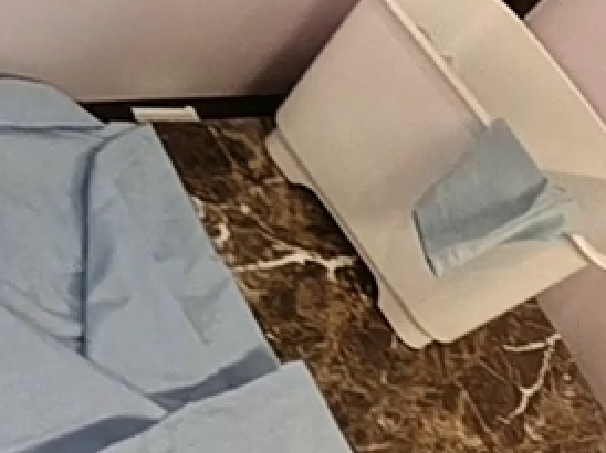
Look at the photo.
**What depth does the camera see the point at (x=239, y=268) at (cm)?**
approx. 52.0 centimetres

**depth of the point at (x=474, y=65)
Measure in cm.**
approx. 79.8 centimetres

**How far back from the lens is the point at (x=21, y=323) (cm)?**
approx. 35.1 centimetres

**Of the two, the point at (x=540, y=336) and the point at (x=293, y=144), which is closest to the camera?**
the point at (x=293, y=144)

